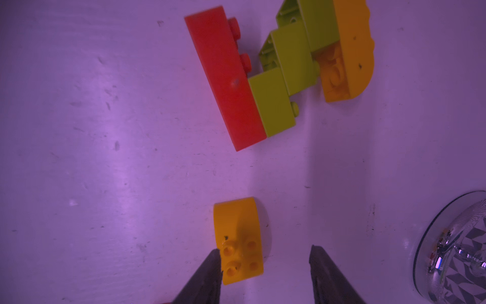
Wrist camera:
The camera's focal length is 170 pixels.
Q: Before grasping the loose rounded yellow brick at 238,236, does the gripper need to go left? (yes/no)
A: yes
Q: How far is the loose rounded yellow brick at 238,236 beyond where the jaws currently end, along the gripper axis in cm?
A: 2.4
